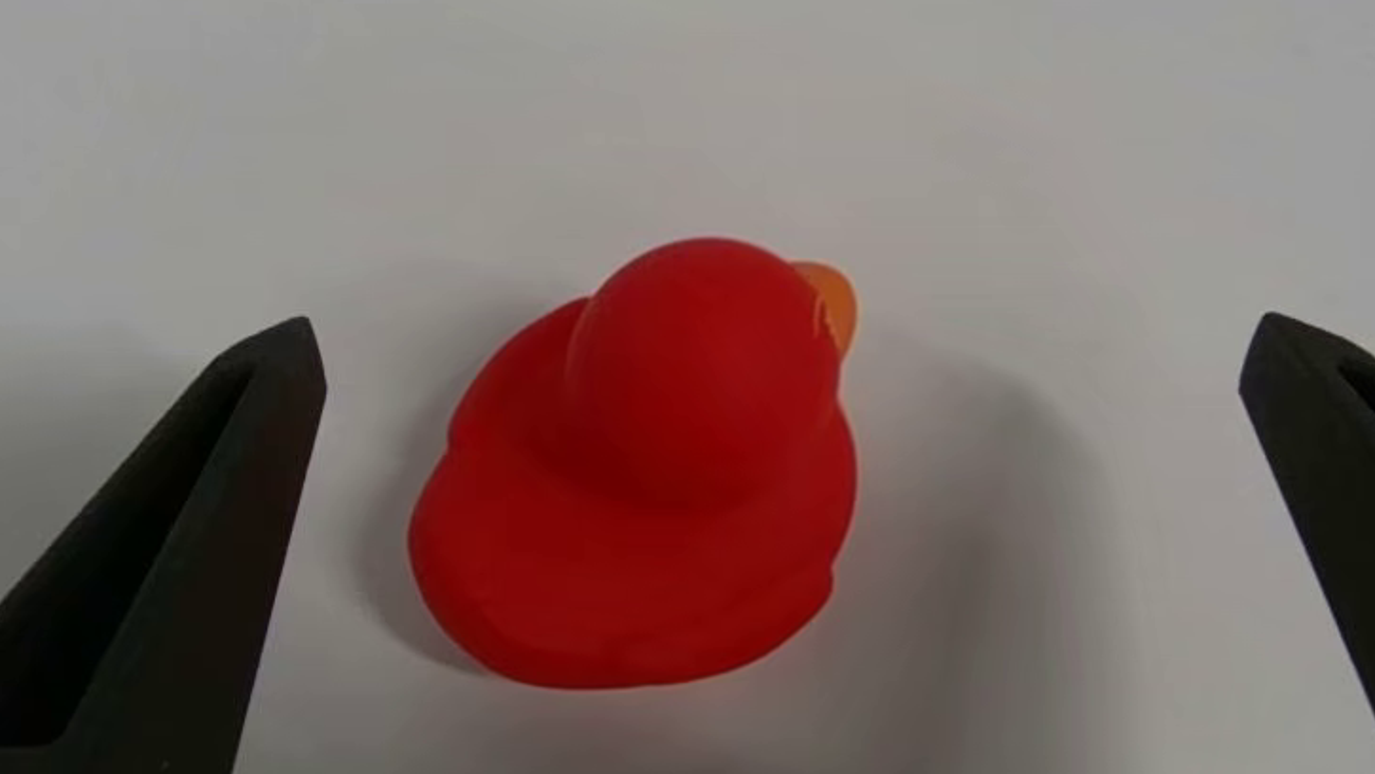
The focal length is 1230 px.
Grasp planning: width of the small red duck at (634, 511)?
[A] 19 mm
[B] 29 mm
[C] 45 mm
[C] 45 mm
